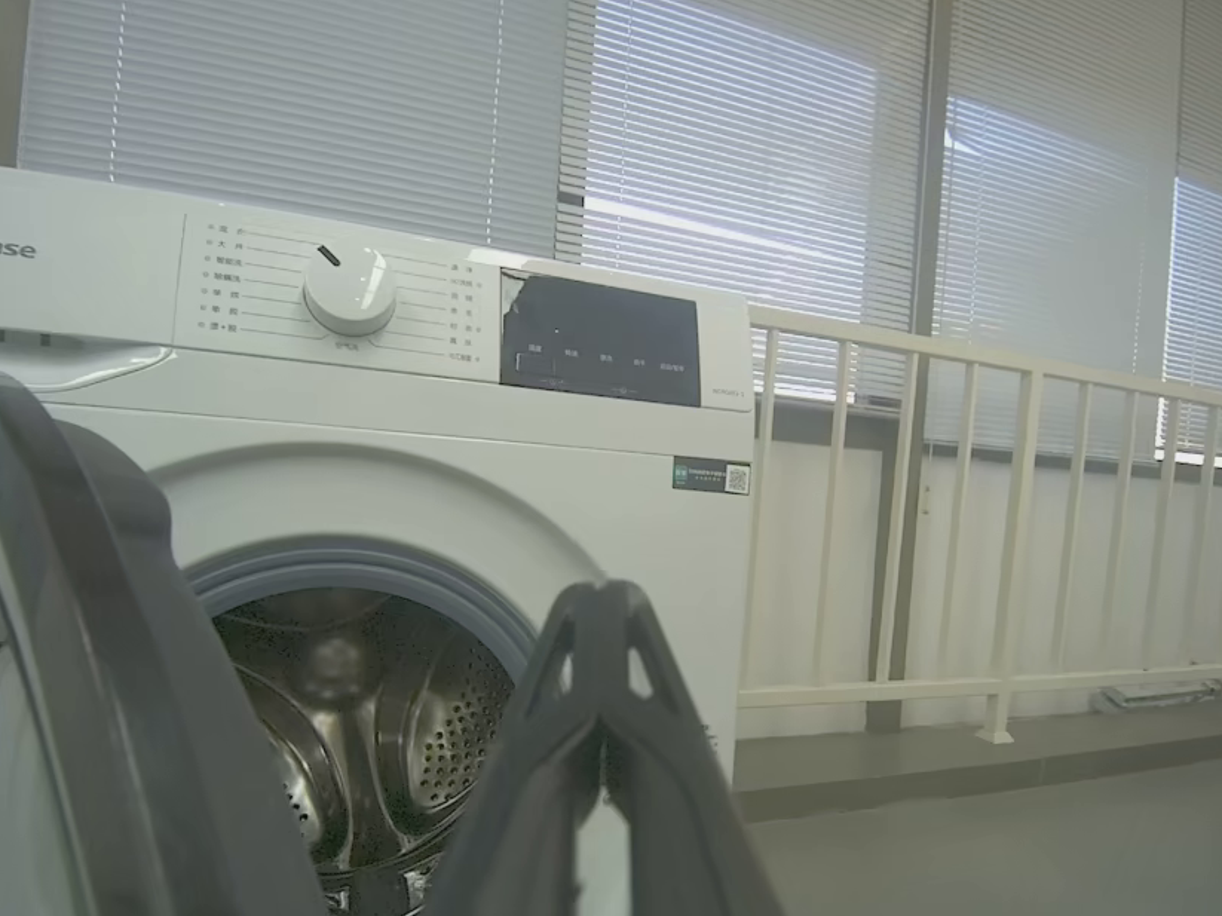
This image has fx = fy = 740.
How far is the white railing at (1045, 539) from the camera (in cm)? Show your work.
Actual span ~ 71.3 cm
Opposite edges: (1025, 694), (1068, 365)
Span in the image = sqrt((1068 - 1025)**2 + (694 - 365)**2) = 332 px
Depth = focal length * actual span / span in the image = 740 * 71.3 / 332 = 158.9 cm
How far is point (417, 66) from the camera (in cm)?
128.5
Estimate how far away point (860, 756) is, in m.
1.564
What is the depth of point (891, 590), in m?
1.498
